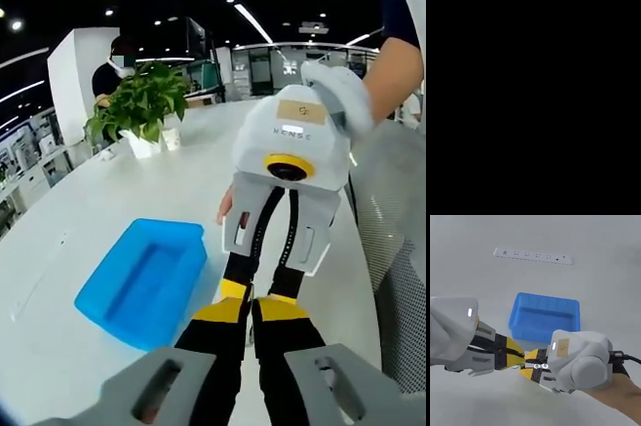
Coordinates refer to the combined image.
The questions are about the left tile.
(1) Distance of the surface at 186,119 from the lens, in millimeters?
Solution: About 1221 millimeters
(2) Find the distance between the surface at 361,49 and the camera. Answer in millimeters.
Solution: About 3134 millimeters
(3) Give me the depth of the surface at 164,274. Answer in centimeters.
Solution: About 27.3 centimeters
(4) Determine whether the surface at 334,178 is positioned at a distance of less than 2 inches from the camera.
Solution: No
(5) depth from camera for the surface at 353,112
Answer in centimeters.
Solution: About 8.2 centimeters
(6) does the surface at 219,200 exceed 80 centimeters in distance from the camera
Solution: No
